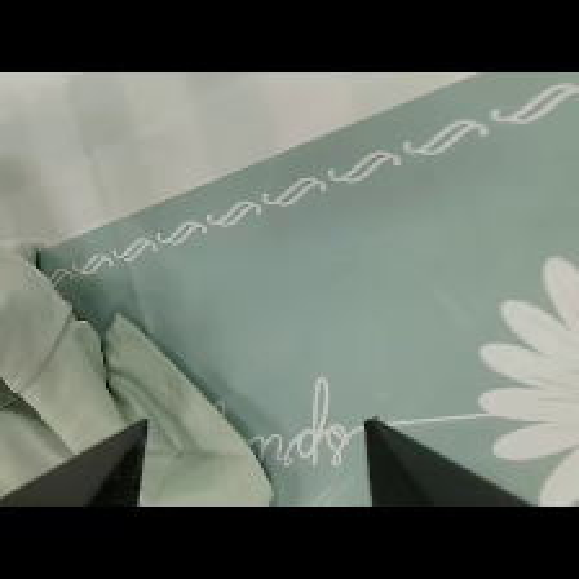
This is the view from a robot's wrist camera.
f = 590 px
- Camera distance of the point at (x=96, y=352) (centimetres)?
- It's about 35.8 cm away.
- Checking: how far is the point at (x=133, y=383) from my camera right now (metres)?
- 0.349 m, roughly.
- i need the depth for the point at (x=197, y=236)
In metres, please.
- It's roughly 0.311 m from the lens.
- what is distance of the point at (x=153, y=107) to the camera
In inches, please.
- Estimated at 12.1 in.
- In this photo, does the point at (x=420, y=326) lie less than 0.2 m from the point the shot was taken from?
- no
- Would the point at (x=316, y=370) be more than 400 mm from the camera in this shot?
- no
